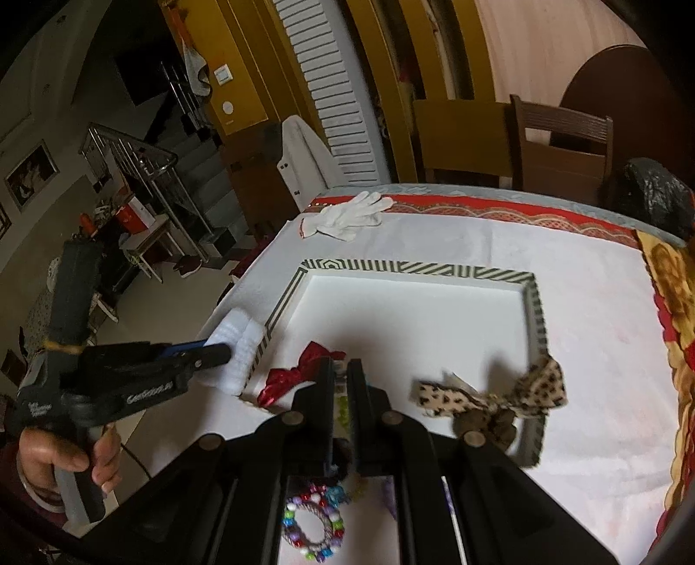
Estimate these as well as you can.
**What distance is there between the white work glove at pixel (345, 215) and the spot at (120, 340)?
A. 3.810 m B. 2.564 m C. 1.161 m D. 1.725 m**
B

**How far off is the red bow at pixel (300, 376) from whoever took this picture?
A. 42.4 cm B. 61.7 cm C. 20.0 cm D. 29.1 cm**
D

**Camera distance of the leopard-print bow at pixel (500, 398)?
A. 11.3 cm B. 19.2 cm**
B

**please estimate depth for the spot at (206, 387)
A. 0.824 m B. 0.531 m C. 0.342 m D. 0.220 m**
C

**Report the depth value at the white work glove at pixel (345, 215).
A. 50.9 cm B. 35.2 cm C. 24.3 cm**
A

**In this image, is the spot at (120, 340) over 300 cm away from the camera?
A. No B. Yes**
A

